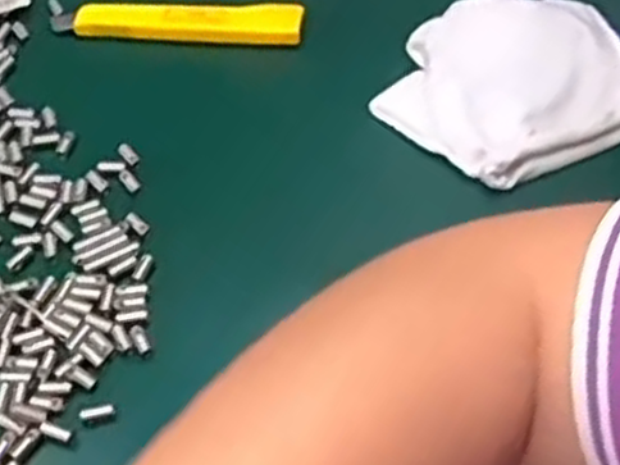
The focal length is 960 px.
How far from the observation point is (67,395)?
1.188 feet

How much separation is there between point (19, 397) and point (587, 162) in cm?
26.1

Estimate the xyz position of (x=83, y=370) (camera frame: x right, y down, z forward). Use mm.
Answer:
(-87, 53, 369)

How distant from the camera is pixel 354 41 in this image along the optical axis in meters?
0.476

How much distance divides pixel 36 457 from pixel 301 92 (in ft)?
0.691

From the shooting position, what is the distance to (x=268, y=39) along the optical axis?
475 mm

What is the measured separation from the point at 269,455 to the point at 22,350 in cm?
19.0

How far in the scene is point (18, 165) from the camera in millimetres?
436

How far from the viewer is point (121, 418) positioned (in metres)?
0.359

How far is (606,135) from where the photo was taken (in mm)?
429

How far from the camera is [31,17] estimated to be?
496 millimetres

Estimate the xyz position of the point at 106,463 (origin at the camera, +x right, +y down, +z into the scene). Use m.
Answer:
(-0.074, 0.084, 0.349)

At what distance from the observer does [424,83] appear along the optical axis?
44.6 cm

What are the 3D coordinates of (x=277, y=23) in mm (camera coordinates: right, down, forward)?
(-16, -102, 473)

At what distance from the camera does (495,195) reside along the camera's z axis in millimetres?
417
